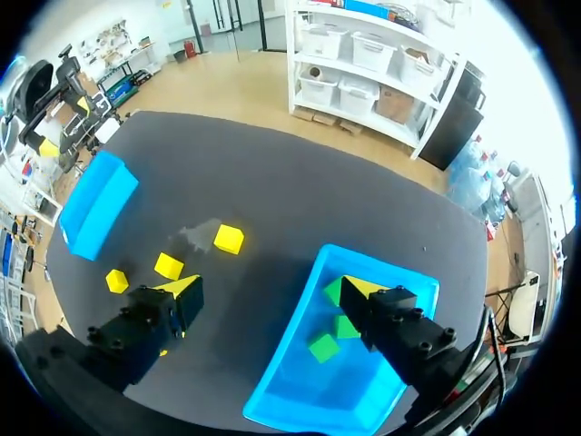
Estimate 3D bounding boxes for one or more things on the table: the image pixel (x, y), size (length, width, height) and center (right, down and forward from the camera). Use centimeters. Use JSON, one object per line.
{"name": "yellow cube", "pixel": [230, 239], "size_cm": [3.4, 3.4, 2.9], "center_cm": [-8.4, 3.3, 26.2]}

